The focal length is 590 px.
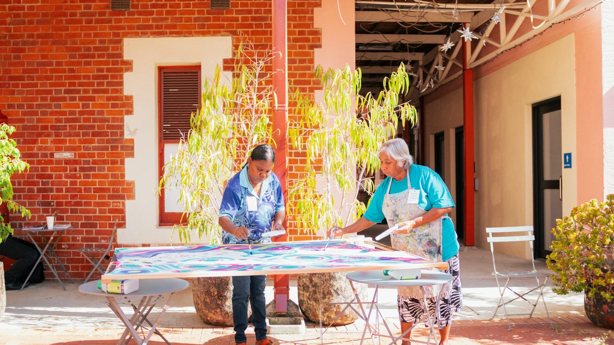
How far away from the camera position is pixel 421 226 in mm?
4018

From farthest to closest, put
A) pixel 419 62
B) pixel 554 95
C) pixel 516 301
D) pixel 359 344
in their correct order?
pixel 419 62, pixel 554 95, pixel 516 301, pixel 359 344

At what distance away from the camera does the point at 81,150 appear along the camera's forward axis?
686 centimetres

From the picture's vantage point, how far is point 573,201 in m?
7.27

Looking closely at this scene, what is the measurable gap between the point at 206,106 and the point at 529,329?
130 inches

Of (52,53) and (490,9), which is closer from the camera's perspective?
(52,53)

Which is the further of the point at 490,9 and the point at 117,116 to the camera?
the point at 490,9

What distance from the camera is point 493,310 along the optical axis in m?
5.68

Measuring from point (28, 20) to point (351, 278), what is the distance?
17.5ft

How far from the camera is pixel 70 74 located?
22.5 ft

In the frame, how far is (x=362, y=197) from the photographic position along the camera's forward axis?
17.2m

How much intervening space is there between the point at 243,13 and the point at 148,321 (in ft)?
13.6

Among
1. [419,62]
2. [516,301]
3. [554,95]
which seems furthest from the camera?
[419,62]

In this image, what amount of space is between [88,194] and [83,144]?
597 mm

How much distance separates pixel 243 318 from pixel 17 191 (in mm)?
4073

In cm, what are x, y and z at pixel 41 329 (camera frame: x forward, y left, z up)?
(491, 225, -133)

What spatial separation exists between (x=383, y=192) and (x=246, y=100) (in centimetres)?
202

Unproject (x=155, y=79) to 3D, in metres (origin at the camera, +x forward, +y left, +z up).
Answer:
(6.90, 1.77, 1.09)

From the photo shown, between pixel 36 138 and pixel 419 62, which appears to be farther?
pixel 419 62

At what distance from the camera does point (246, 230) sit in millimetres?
3815

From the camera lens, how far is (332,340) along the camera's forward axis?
4671 millimetres

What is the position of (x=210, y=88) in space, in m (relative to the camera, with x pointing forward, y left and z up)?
(5.27, 0.86, 0.75)

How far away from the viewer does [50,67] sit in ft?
22.5
